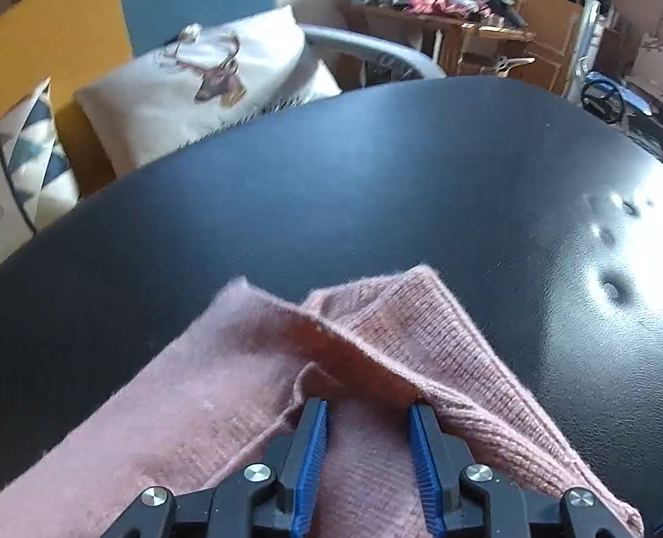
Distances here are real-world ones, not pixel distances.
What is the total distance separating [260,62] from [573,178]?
23.95 inches

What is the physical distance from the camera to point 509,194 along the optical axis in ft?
0.783

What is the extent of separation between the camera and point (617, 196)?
248 millimetres

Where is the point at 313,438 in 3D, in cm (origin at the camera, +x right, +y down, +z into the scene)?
(-0.6, 4.7, 8.8)

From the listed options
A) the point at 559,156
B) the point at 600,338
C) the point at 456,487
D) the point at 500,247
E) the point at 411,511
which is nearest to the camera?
the point at 456,487

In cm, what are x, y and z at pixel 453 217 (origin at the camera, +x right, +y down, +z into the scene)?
(8.0, -3.6, 22.0)

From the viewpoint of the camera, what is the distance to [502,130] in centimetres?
31.2

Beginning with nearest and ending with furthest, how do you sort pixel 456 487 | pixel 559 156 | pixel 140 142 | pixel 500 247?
pixel 456 487
pixel 500 247
pixel 559 156
pixel 140 142

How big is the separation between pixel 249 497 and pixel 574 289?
8.27 inches

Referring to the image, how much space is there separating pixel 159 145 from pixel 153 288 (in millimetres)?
469

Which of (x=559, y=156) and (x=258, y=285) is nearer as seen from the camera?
(x=258, y=285)

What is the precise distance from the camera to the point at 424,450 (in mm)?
80

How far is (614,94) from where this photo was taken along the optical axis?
2.938ft

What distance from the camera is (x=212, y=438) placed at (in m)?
0.115

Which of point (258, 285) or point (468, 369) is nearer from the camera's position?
point (468, 369)

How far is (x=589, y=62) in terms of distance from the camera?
118.0 cm

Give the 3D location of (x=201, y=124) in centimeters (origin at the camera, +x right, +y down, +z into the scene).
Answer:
(-24.4, -27.2, 57.3)

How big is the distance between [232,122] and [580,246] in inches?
23.88

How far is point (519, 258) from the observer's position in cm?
19.6

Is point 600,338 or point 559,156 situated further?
point 559,156

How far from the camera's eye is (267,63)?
0.614 metres

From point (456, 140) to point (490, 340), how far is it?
20.7cm

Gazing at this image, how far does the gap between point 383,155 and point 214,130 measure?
44.6 centimetres
